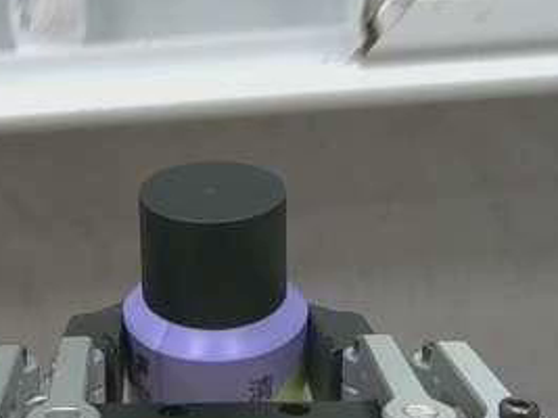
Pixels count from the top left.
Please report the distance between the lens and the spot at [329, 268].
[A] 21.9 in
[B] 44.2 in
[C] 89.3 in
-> [A] 21.9 in
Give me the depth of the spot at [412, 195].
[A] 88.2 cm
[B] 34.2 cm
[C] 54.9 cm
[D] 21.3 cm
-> [C] 54.9 cm
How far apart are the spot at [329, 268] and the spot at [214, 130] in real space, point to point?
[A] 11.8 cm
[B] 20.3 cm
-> [A] 11.8 cm
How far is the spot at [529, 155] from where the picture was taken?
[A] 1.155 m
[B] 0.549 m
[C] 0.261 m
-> [B] 0.549 m
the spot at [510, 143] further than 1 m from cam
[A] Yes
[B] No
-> [B] No
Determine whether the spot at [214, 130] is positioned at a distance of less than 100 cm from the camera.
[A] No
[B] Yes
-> [B] Yes
